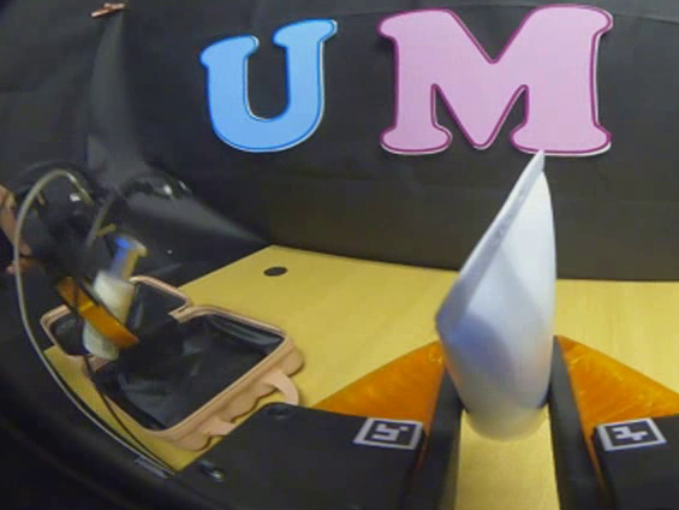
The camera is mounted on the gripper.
From the camera, how far is the spot at pixel (487,327)? (in cm)
7.7
What depth would a depth sensor at the camera report for the spot at pixel (486,120)? (in cm)
48.7
Which one's nearer, the spot at pixel (334,5) or the spot at pixel (615,410)?
spot at pixel (615,410)
Between the spot at pixel (352,290) and the spot at pixel (446,178), which is at greater depth?
spot at pixel (352,290)
how far away is the spot at pixel (321,1) from the camera in this shot
(in cm)
52.6
What is the Euclidean distance between the spot at pixel (334,5) and the spot at pixel (352,290)? (in cm)
60.5
Q: distance between the spot at pixel (321,1) and the spot at pixel (446,178)? (in cm)
46.8
